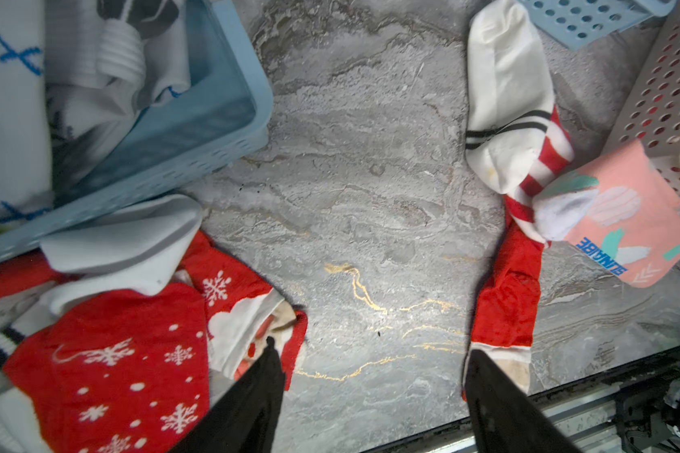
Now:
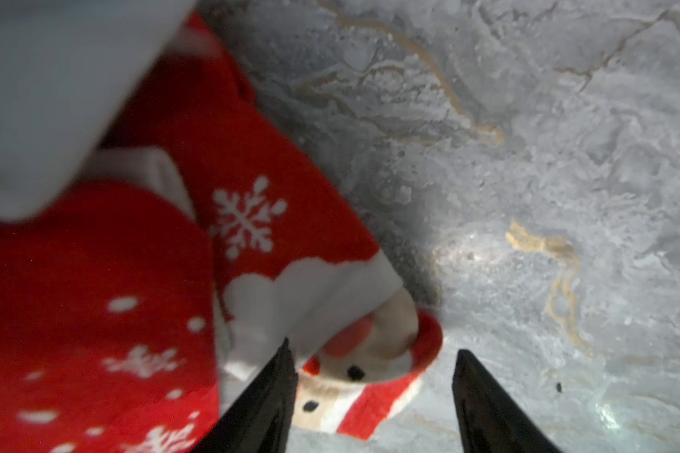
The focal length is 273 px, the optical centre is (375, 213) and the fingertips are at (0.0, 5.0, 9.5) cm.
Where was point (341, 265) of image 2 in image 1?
[256, 298]
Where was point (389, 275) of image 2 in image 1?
[277, 297]
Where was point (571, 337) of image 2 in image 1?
[372, 306]
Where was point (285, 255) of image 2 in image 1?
[233, 299]
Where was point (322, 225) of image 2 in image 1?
[246, 284]
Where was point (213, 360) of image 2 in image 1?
[206, 355]
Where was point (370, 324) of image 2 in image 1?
[271, 319]
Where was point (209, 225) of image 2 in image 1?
[202, 293]
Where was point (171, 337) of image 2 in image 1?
[190, 341]
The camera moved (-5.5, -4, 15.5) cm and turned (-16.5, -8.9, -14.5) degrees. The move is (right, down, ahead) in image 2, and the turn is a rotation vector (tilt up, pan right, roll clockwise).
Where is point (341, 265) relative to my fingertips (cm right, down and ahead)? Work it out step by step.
Same point in image 1: (256, 298)
Lens distortion: small, but non-square pixels can throw off triangulation
Depth by eye ≈ 8.8 cm
Right of the camera = (x − centre x) × depth ÷ focal length = (341 − 375) × 8.8 ÷ 273 = -1.1 cm
Down from the camera = (y − centre y) × depth ÷ focal length = (265 − 213) × 8.8 ÷ 273 = 1.7 cm
From the fingertips = (right, down, depth) − fingertips = (-1.1, 1.7, 8.8) − (0.0, 5.0, 9.5) = (-1.1, -3.3, -0.7) cm
Is that point where the fingertips would close? no
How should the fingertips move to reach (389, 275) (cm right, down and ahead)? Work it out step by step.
Same point in image 1: (277, 297)
Lens distortion: small, but non-square pixels can throw off triangulation
Depth by eye ≈ 9.0 cm
Right of the camera ≈ 0.4 cm
Down from the camera ≈ 1.9 cm
From the fingertips = (right, down, depth) − fingertips = (0.4, 1.9, 9.0) − (0.0, 5.0, 9.5) = (0.4, -3.1, -0.5) cm
Is that point where the fingertips would close? no
